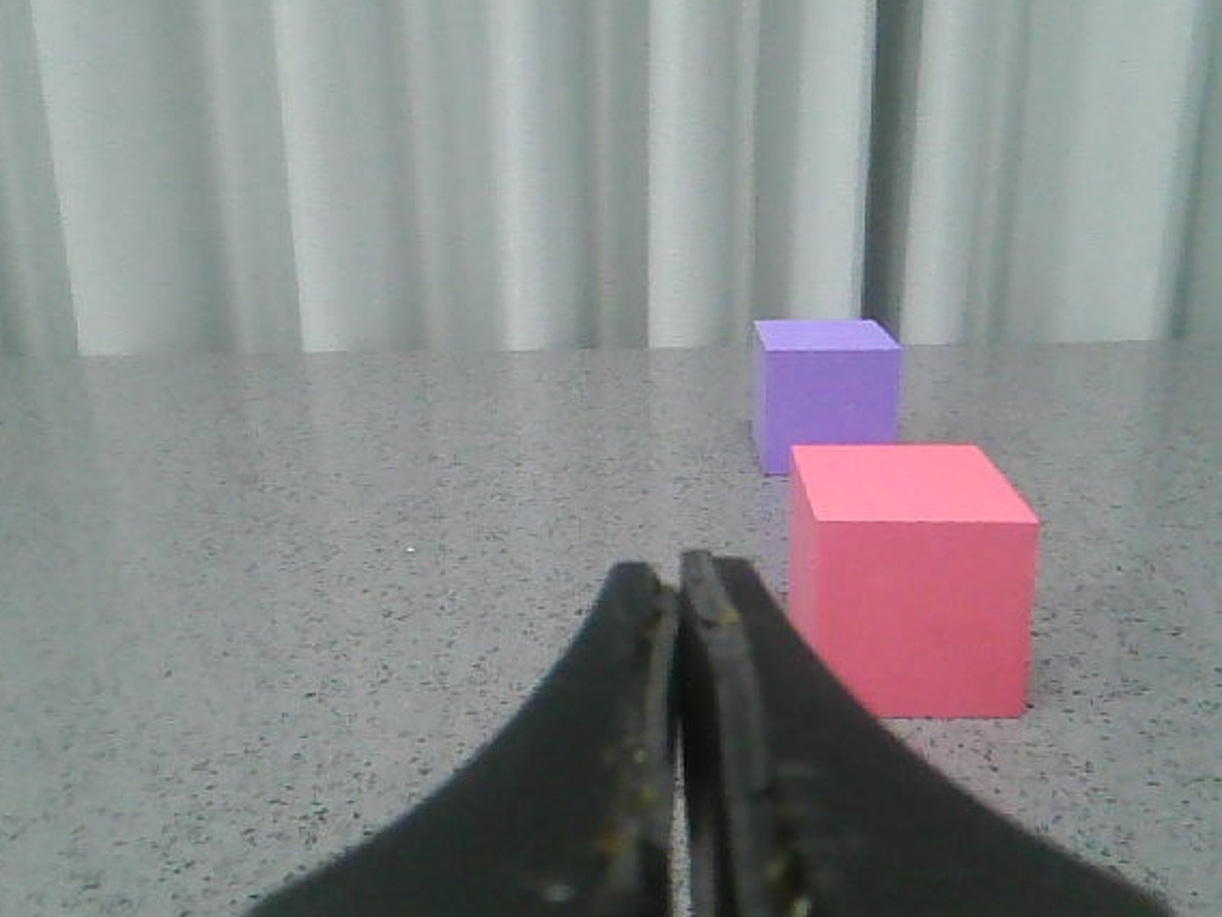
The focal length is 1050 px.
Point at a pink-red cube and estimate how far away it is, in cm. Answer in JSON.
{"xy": [915, 539], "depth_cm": 28.7}
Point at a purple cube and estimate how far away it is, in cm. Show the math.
Location: (829, 377)
Opposite edges: (758, 398), (898, 398)
Apparent size = 898 − 758 = 140 px
True size ≈ 6.4 cm
Distance from the camera = focal length × true size / apparent size = 1050 × 6.4 / 140 = 48.0 cm
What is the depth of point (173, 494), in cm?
47.2
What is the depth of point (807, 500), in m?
0.302
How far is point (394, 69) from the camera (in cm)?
68.7
